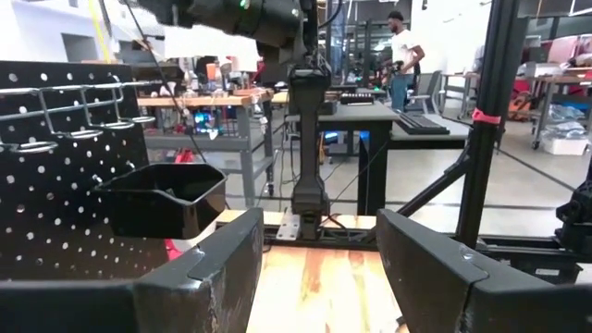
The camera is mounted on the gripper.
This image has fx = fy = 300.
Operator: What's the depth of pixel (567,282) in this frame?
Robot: From where the picture was taken, pixel (567,282) is about 26.8in away.
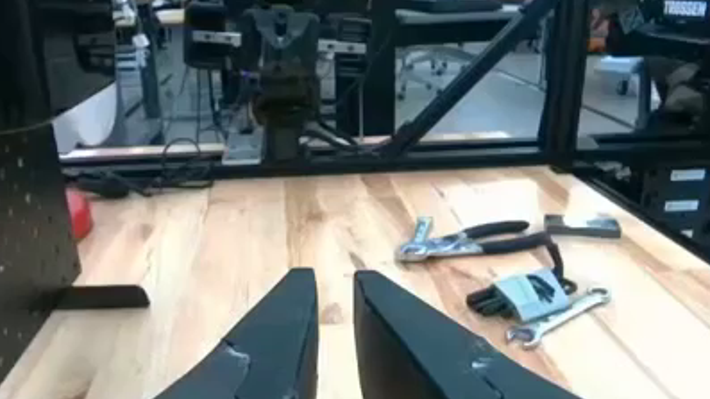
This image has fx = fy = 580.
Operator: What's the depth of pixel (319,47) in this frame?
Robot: From where the picture was taken, pixel (319,47) is about 22.9in away.
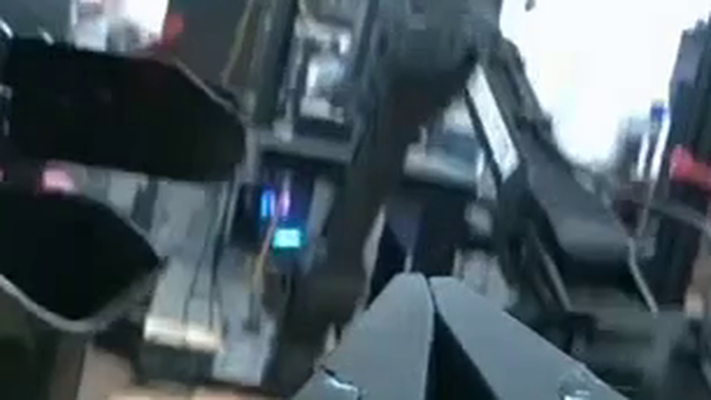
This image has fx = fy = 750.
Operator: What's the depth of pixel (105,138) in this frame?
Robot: From where the picture was taken, pixel (105,138) is about 13.8in away.
